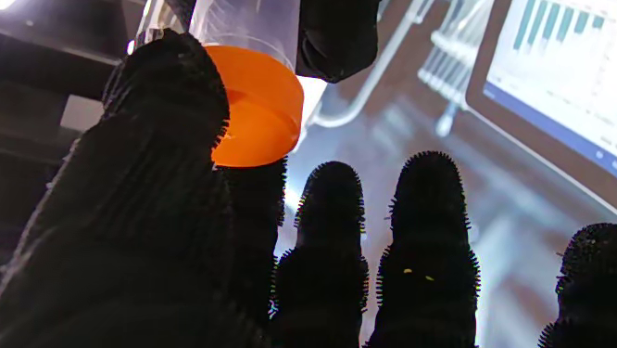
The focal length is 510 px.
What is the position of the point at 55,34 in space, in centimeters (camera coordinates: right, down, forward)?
(-221.2, -121.2, 430.9)

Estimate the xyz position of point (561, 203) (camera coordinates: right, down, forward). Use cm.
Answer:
(32.4, 3.8, 66.1)

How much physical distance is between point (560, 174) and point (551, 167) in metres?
0.018

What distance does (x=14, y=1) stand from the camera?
4136mm

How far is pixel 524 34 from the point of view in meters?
0.760

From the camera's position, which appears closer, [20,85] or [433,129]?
[433,129]

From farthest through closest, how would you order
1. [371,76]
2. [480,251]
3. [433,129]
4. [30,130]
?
[30,130] → [371,76] → [433,129] → [480,251]

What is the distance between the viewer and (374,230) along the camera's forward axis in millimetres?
924

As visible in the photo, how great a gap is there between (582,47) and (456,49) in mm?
217

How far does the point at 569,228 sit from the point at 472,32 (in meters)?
0.366

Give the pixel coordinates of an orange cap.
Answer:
[258,107]

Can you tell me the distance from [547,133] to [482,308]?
10.14 inches

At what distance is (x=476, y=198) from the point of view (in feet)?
2.526

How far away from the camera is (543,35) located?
2.416ft

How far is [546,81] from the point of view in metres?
0.716

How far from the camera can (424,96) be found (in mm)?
897

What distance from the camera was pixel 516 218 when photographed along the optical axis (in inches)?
27.87

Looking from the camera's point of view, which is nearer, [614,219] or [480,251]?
[614,219]
